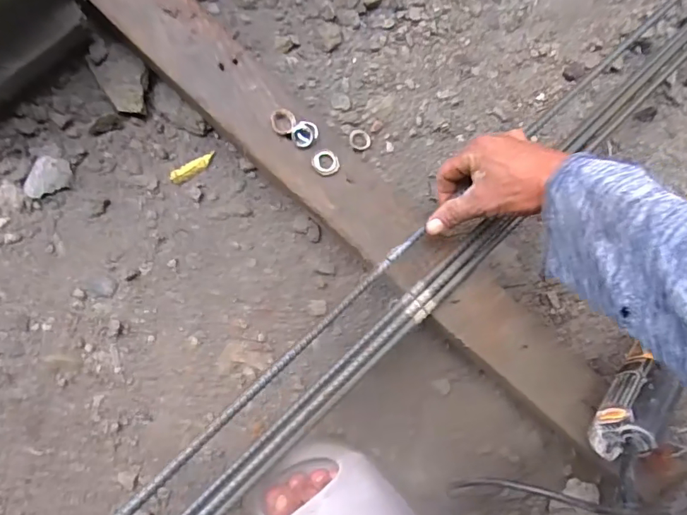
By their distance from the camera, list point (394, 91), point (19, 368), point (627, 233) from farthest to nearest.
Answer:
point (394, 91) > point (19, 368) > point (627, 233)

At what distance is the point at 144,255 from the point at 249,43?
0.909 feet

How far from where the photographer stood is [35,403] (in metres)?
0.498

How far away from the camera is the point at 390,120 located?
1.909 ft

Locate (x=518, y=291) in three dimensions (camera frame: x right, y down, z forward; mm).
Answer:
(212, 42, 578)

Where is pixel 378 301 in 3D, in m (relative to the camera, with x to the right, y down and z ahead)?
(0.040, 0.050, 0.543)

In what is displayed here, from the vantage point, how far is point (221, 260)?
21.15 inches

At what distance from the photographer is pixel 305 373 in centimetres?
52.6

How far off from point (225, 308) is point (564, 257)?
34.8cm

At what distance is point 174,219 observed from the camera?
536mm

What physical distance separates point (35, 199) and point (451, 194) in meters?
0.441

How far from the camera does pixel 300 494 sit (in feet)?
1.566

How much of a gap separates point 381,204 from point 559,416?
0.948ft

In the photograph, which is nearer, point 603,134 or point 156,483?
point 156,483

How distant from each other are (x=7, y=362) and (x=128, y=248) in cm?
16.7

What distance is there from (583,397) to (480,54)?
0.426 meters

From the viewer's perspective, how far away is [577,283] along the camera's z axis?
1.298 feet

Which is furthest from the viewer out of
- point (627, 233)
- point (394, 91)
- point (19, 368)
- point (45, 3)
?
point (394, 91)

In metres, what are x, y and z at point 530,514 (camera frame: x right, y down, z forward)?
(0.205, 0.281, 0.523)

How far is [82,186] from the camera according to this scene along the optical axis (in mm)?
525

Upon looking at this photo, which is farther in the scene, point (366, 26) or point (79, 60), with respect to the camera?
point (366, 26)

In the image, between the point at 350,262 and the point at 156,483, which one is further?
the point at 350,262

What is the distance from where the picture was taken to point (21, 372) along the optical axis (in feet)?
1.641
